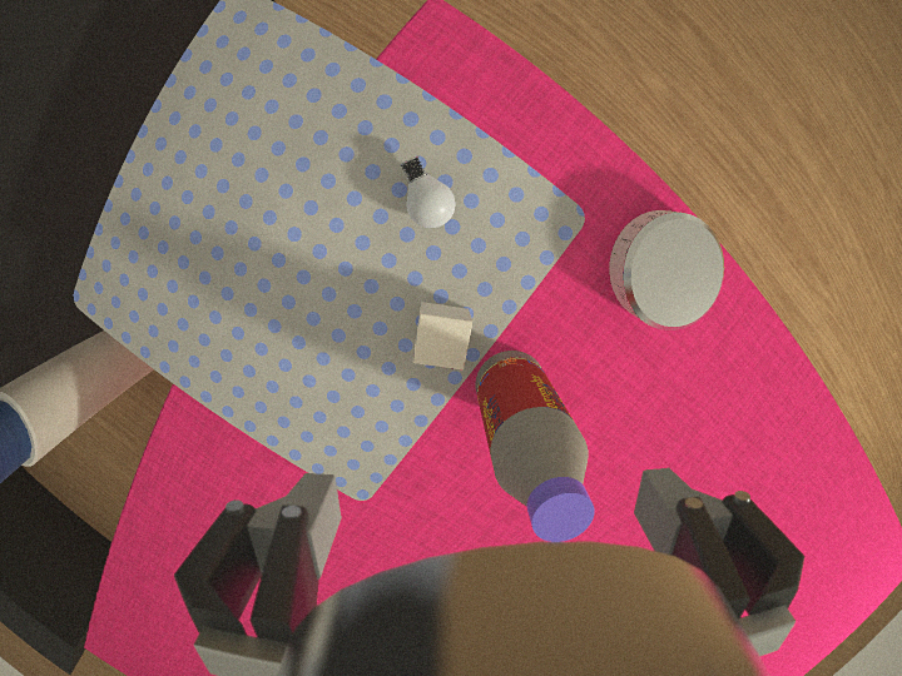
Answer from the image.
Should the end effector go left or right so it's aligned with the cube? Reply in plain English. It's left for the cube.
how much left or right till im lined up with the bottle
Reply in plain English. Should be 30mm to the right.
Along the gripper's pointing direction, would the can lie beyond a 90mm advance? Yes.
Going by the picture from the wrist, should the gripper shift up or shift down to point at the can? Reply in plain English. Move the hand up.
